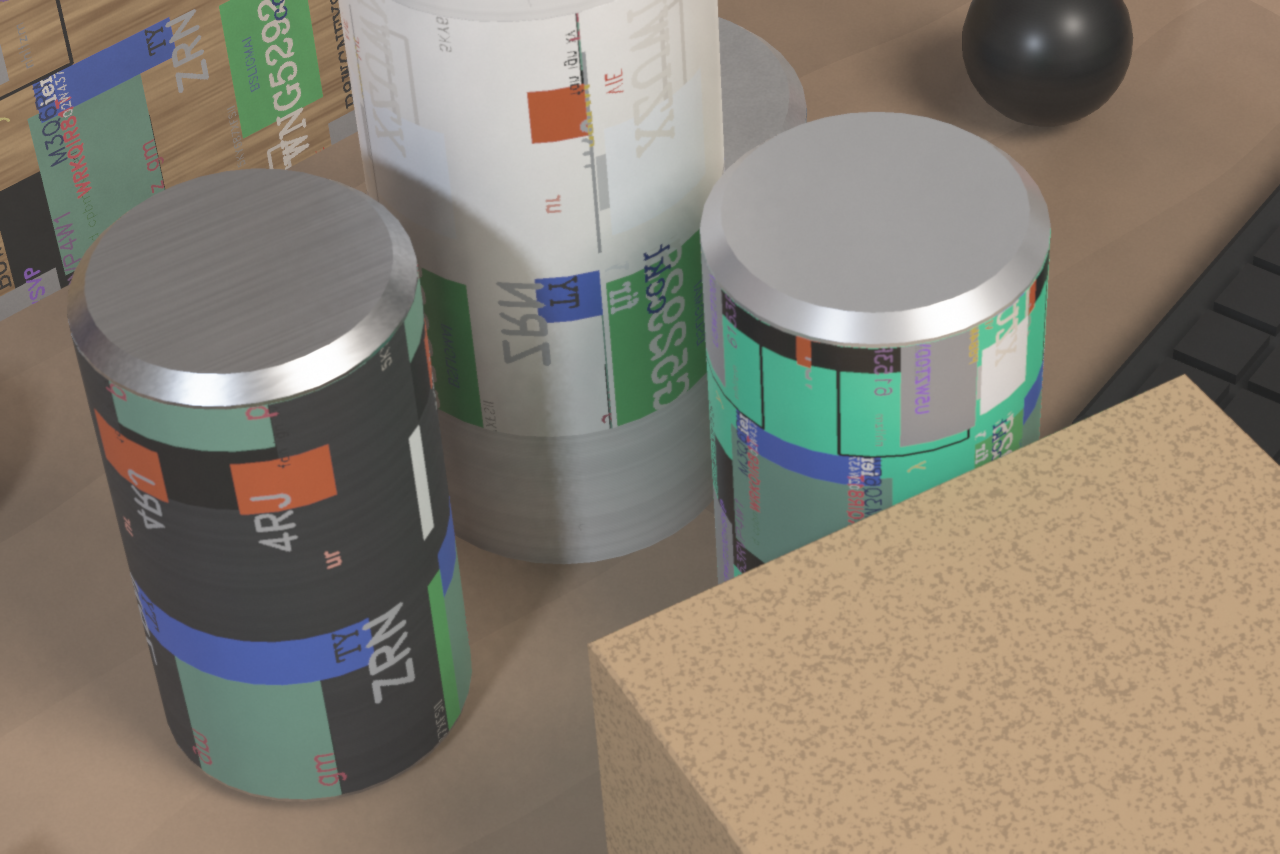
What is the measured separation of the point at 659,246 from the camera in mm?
630

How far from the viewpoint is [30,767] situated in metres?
0.651

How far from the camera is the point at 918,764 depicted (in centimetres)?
52.7

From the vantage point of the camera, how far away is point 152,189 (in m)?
1.213

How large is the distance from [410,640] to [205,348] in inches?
3.41

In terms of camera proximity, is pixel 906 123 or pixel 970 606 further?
pixel 906 123

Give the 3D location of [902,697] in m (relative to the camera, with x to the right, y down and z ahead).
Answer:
(0.046, 0.047, 0.538)

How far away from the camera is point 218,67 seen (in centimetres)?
120.1

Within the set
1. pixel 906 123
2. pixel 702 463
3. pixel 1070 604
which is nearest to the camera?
pixel 1070 604

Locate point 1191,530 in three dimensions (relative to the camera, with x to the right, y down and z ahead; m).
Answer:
(0.101, 0.019, 0.562)

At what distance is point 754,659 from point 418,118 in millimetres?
134

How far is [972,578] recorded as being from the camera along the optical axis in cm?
55.7

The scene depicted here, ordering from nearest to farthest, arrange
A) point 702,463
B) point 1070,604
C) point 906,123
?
point 1070,604 < point 906,123 < point 702,463

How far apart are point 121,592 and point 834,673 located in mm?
207

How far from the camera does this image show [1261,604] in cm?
54.9

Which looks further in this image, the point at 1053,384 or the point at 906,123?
the point at 1053,384

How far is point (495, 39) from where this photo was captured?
58.3cm

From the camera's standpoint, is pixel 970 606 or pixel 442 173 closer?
pixel 970 606

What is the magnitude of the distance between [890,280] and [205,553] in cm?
14.0

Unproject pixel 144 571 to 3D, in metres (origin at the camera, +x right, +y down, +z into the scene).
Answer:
(-0.097, 0.028, 0.603)

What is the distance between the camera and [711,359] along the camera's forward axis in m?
0.594

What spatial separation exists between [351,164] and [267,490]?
0.231m

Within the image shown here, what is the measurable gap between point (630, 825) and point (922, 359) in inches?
4.02
